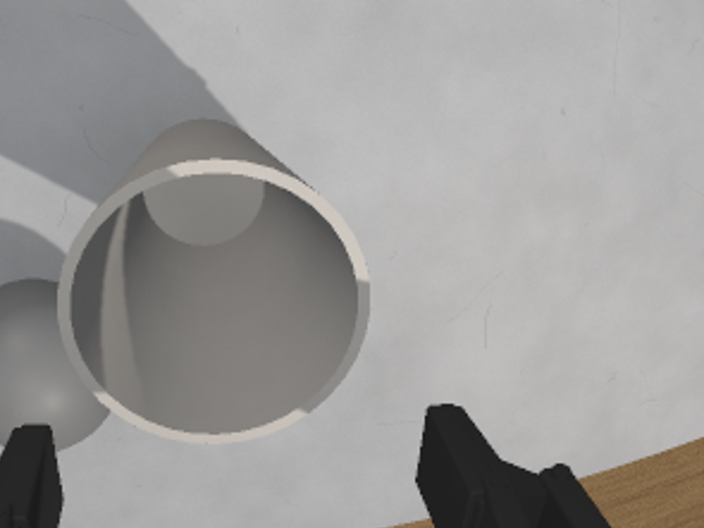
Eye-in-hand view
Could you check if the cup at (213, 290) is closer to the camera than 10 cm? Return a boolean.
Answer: False
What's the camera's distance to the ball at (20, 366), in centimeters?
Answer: 21.2 cm
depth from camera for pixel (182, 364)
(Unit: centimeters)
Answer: 19.8 cm
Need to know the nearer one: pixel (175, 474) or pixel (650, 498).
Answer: Pixel (175, 474)
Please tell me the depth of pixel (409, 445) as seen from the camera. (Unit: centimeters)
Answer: 33.1 cm
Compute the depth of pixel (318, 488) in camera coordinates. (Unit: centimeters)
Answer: 32.9 cm
